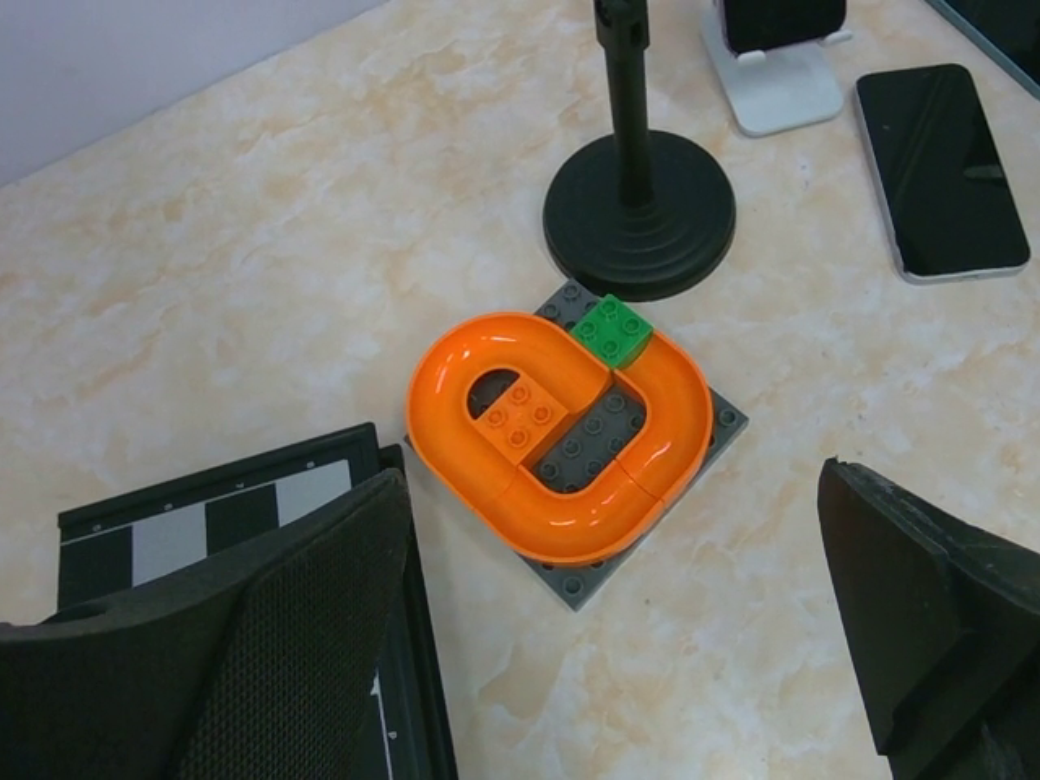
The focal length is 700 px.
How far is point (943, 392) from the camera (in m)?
0.36
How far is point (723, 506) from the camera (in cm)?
35.0
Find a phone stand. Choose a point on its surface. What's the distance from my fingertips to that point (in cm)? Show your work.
Where the fingertips would meet: pixel (622, 481), depth ≈ 14.9 cm
Phone stand: pixel (780, 85), depth ≈ 43.8 cm
Ahead = object depth - fingertip depth = 43.8 - 14.9 = 28.9 cm
Right of the fingertips ≈ 9.9 cm
Down from the fingertips ≈ -21.0 cm
Distance = √(ahead² + right² + down²) = √(28.9² + 9.9² + (-21.0)²) = 37.1 cm
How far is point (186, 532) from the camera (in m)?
0.33
